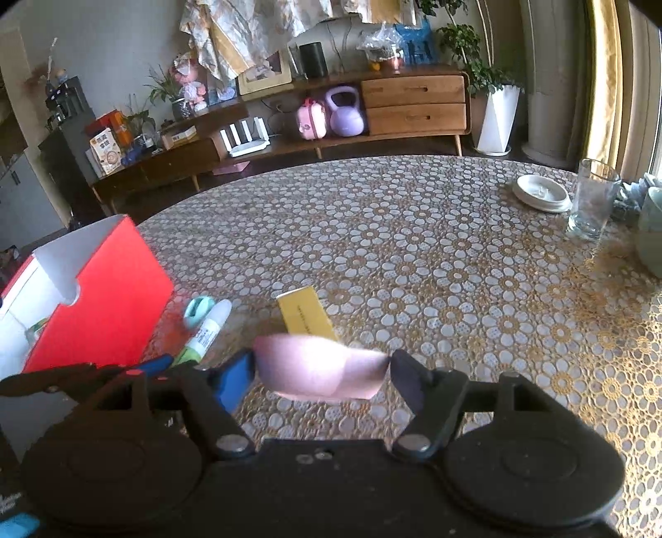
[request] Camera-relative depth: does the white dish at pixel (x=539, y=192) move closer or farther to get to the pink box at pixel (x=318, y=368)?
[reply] closer
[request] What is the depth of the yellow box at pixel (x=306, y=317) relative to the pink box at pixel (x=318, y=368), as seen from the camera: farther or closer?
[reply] farther
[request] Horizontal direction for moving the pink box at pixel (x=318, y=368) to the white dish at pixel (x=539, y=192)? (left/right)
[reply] right
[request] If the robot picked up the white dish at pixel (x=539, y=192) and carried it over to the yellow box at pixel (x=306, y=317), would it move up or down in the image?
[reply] down
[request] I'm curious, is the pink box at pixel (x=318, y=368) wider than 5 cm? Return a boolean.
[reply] false
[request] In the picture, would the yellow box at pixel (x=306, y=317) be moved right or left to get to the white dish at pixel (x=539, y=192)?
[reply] right
